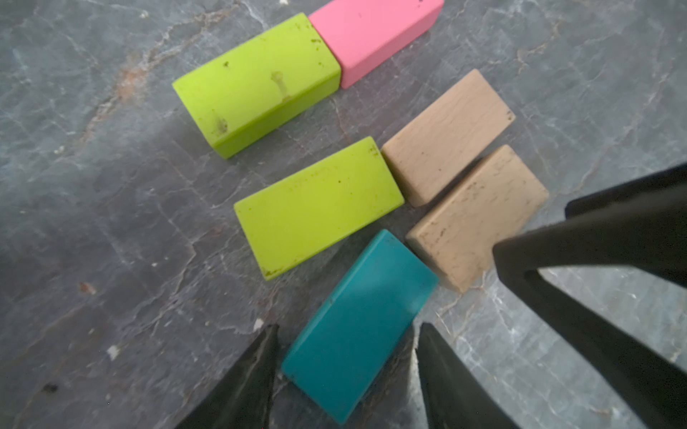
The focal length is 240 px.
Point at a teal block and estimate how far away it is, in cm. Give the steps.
Pixel: (366, 309)
Endpoints: (326, 299), (393, 350)
Apparent size = √((393 − 326)² + (350 − 299)²) = 84 px
Real size ≈ 3.1 cm
Depth = focal length × real size / apparent size = 240 × 3.1 / 84 = 8.9 cm
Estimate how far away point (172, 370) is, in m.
0.09
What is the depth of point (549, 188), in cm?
12.3
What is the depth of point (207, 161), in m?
0.10
